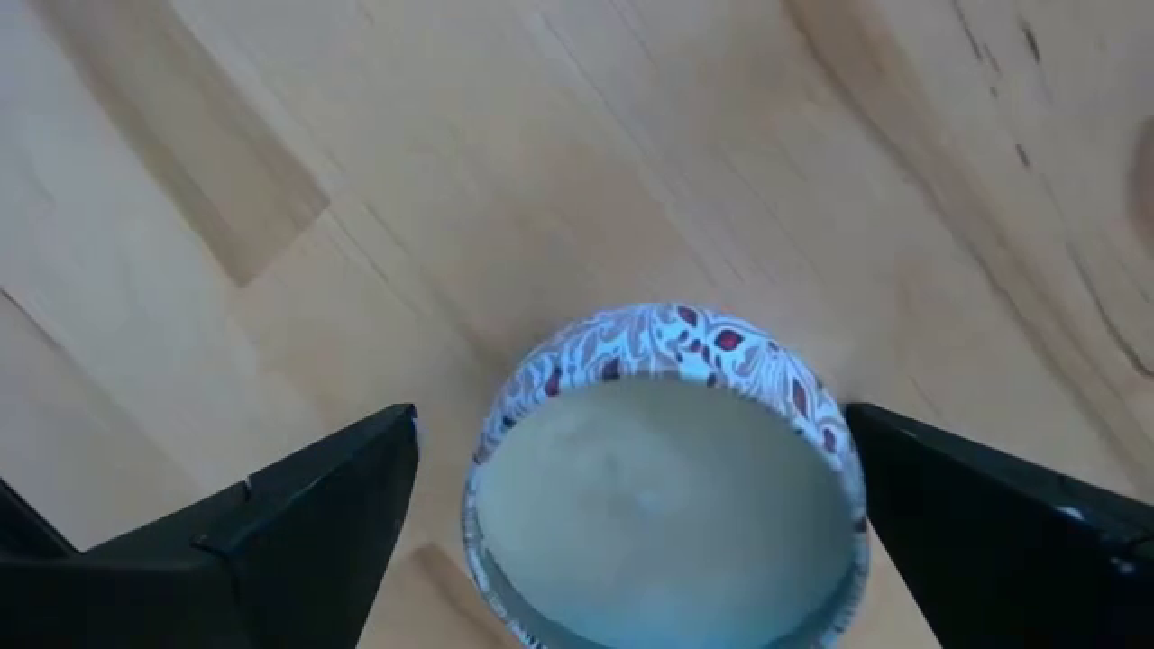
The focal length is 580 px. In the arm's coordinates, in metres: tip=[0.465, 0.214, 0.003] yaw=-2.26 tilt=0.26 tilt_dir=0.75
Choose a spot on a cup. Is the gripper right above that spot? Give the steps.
Cup: pixel (668, 505)
Going straight down, the gripper lands at: (644, 424)
Gap right in the image ≈ 0.007 m
Gap up in the image ≈ -0.008 m
Image right, in the arm's axes = (cos(yaw), sin(yaw)) = (cos(-2.26), sin(-2.26)) = (-0.636, -0.772)
Image up, in the arm's axes = (-sin(yaw), cos(yaw)) = (0.772, -0.636)
Move = gap right × image right + gap up × image up = 0.007 × (-0.636, -0.772) + (-0.008) × (0.772, -0.636) = (-0.011, 0.000) m
Target = tip + move = (0.465, 0.214) + (-0.011, 0.000) = (0.454, 0.214) m
Length of the move = √((-0.011)² + 0.000²) = 0.011 m
Lined up (within 0.02 m)? 0.011 < 0.02, so yes
